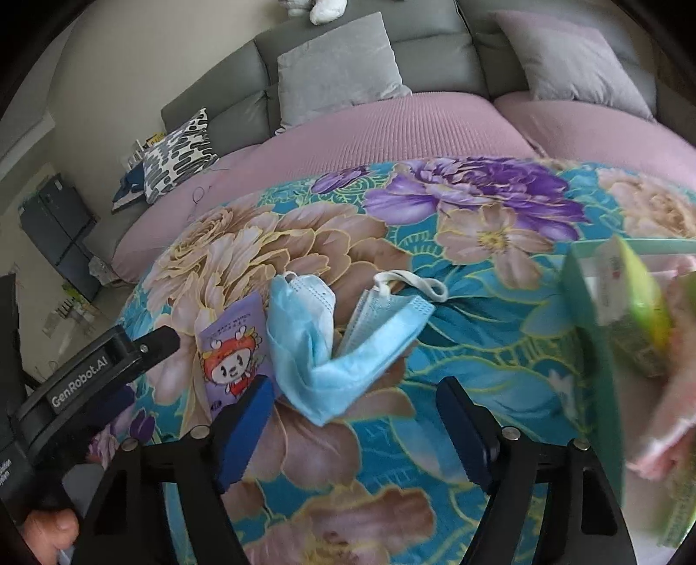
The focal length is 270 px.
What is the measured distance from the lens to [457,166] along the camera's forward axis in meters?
0.241

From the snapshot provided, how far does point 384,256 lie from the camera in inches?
7.53

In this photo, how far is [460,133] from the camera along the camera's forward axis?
31.0 cm

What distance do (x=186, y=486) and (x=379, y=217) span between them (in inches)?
8.86

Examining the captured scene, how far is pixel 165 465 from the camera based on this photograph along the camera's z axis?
5.5cm

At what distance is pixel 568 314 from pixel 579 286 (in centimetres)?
2.2

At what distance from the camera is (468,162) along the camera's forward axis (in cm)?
24.4

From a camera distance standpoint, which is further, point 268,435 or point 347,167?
point 347,167

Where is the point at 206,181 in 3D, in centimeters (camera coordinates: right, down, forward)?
(-46.2, -39.6, 68.6)

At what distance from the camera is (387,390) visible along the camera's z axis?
0.132 meters

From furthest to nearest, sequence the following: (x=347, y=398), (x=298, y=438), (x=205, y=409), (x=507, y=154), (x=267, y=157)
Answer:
(x=267, y=157) > (x=507, y=154) > (x=205, y=409) > (x=298, y=438) > (x=347, y=398)

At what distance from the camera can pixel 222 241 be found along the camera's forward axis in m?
0.296

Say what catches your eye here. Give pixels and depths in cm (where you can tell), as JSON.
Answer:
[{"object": "green tissue pack", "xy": [631, 304]}, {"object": "floral cloth", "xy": [392, 435], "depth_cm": 11.7}, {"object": "pink cloth", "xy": [666, 417]}, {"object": "purple cartoon packet", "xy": [235, 348], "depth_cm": 15.6}, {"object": "green tray", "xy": [596, 348]}, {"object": "crumpled light-blue face mask", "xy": [326, 347], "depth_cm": 12.0}]

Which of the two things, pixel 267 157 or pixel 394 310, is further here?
pixel 267 157

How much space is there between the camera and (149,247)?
677 mm

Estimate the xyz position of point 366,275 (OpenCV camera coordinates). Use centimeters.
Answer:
(0.9, -2.2, 18.6)

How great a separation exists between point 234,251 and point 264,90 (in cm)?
99.4

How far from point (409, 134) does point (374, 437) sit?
15.83 inches
